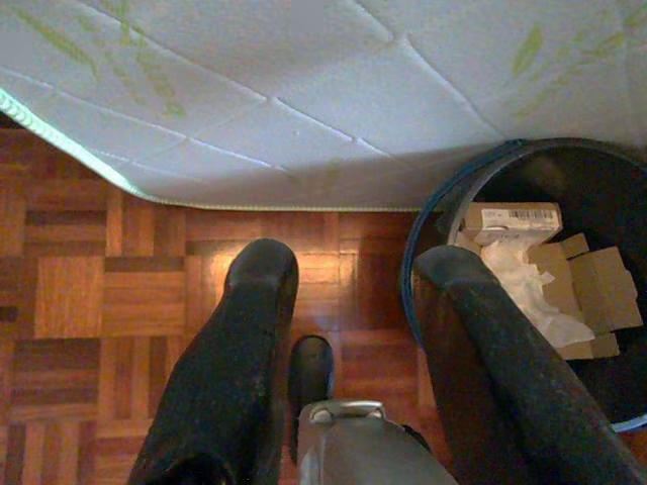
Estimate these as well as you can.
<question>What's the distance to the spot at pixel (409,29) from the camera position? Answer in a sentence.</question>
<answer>It's roughly 21 cm from the lens.</answer>
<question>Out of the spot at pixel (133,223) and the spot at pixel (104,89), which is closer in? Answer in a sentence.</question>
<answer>The spot at pixel (104,89) is in front.</answer>
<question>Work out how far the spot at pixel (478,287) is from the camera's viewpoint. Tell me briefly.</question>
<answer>Roughly 8 cm.</answer>
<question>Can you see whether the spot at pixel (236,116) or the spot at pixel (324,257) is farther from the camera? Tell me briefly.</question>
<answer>Looks like the spot at pixel (324,257).</answer>
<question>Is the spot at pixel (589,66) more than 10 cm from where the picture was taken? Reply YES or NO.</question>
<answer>YES</answer>
